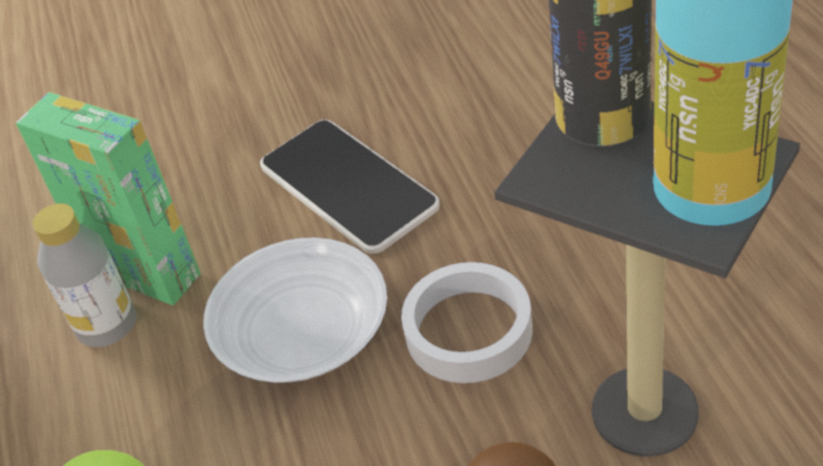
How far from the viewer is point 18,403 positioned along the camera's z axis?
90.0 centimetres

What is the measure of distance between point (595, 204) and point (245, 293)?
373mm

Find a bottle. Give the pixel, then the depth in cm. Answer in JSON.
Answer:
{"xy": [82, 278], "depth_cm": 87.4}

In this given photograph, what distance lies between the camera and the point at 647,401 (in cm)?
78.9

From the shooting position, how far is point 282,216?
3.278ft

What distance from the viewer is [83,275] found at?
873 millimetres

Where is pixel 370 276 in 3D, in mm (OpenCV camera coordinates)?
(-31, 33, 909)

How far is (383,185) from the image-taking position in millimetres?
996

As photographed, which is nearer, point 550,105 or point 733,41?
point 733,41

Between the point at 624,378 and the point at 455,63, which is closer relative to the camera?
the point at 624,378

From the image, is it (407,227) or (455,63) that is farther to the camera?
(455,63)

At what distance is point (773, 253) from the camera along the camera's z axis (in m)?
0.90

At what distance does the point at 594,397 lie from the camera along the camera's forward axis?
0.82 m

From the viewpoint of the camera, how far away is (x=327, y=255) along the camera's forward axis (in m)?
0.93

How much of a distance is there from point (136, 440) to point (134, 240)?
0.489 ft

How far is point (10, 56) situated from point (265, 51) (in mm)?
270

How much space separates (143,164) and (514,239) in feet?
0.96

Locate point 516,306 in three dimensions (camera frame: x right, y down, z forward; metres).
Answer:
(0.077, 0.054, 0.881)

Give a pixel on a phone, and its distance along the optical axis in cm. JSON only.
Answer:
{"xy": [350, 185], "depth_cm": 100.2}
